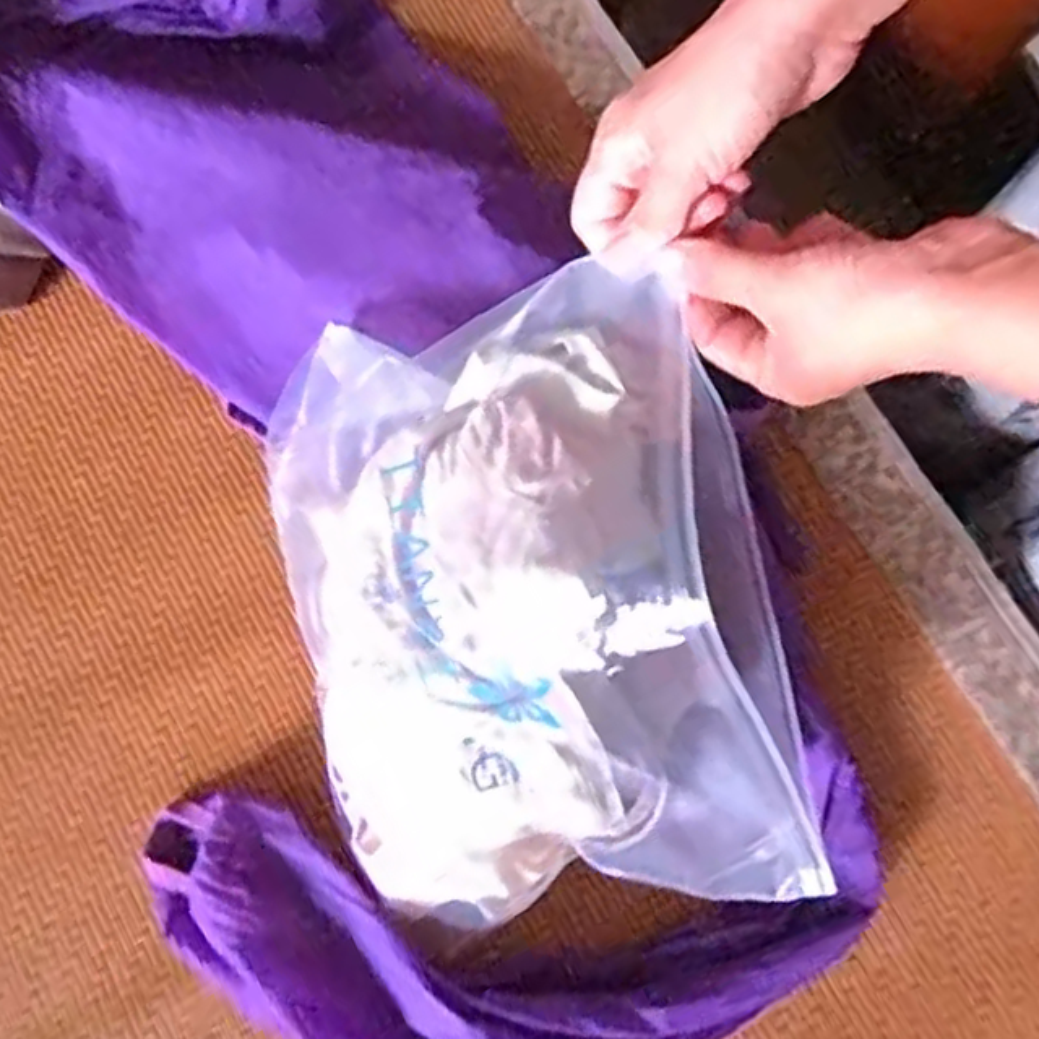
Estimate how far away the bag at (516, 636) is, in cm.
42.7
